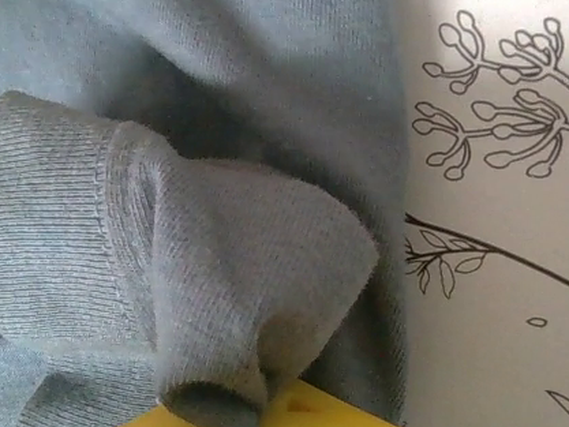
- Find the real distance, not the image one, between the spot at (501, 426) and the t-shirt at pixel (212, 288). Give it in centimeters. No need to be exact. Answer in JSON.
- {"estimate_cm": 6}
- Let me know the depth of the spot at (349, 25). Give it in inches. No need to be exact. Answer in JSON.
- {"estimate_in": 4}
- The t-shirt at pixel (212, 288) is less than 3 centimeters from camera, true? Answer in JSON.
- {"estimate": false}
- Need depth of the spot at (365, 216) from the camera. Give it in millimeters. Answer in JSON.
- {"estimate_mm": 97}
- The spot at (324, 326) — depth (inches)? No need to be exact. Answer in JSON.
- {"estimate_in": 3}
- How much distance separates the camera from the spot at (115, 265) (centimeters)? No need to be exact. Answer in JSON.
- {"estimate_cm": 8}
